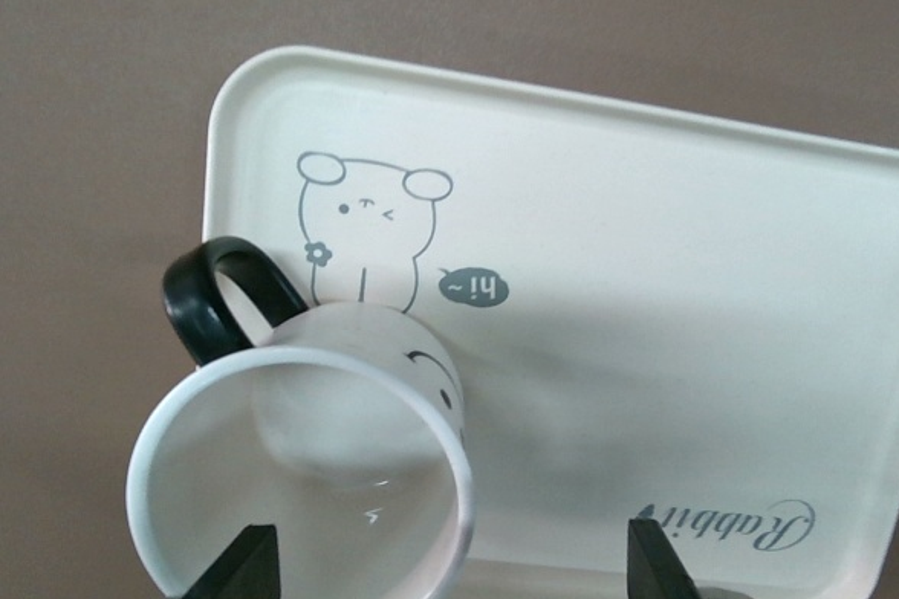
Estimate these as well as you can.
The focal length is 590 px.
In the gripper's frame, the black handle sits relative to its pointing line, up or down, at 2.4 inches up.
Aiming the tool tip at the tray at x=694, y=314 without moving forward requires 3.7 inches to the right and 2.1 inches up.
The black handle is positioned to the gripper's left.
In the plane at right angles to the fingers, the tool must move to align with the cup by 2.4 inches to the left and 0.2 inches up.
